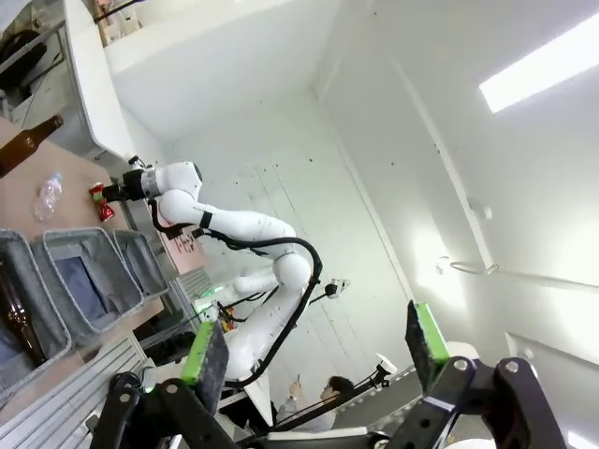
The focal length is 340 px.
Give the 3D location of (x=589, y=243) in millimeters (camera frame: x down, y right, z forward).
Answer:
(68, 1442, 1236)

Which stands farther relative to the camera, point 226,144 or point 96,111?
point 226,144

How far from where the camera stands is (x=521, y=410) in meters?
0.068

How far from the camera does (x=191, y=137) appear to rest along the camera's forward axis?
3.533 m

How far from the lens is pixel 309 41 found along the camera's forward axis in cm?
251.1

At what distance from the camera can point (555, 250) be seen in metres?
1.492

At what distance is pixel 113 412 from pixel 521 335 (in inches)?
107.57

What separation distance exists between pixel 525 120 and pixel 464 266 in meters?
1.429

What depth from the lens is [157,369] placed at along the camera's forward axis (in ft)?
3.323

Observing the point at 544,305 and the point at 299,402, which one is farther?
the point at 299,402

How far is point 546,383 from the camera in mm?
1908

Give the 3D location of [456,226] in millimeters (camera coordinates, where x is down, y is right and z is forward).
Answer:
(-24, 1189, 2381)

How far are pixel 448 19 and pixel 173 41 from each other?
64.00 inches

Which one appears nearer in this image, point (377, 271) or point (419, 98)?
point (419, 98)

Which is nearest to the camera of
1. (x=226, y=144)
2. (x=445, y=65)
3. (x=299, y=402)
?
(x=445, y=65)

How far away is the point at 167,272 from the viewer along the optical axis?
197.2 centimetres

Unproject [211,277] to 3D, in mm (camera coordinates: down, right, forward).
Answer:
(522, -973, 3620)

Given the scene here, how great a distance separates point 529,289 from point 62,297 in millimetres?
2353

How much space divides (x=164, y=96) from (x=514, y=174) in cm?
251.0

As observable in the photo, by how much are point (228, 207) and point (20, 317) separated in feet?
10.818

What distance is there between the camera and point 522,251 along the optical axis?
5.827ft

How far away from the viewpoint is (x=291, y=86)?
3.370 metres

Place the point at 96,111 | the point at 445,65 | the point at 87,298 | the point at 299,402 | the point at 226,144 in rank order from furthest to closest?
the point at 226,144 > the point at 299,402 > the point at 445,65 > the point at 96,111 > the point at 87,298
